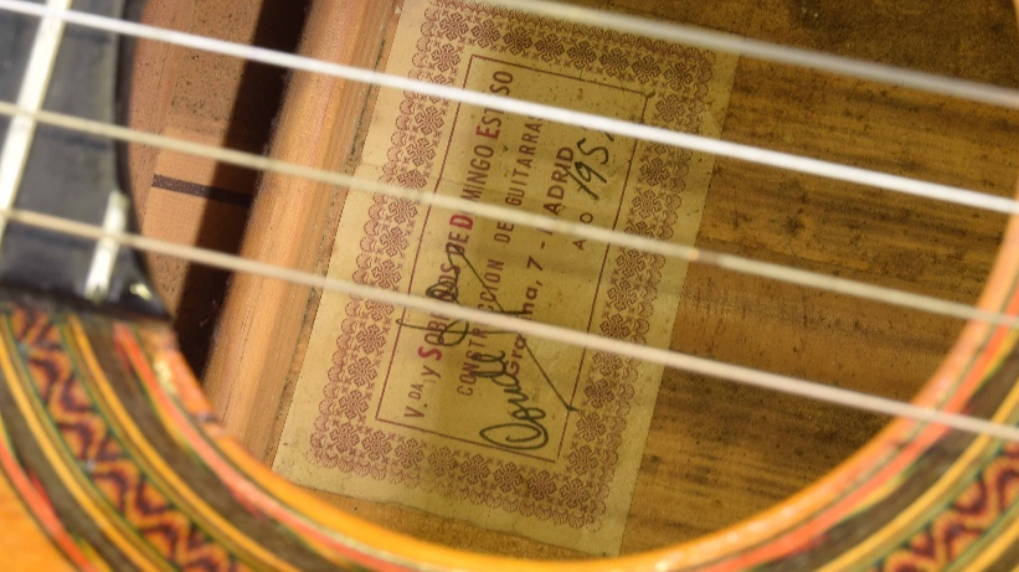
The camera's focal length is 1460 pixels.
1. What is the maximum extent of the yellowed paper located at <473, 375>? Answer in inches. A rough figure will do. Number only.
3
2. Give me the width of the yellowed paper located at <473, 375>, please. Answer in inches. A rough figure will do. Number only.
2
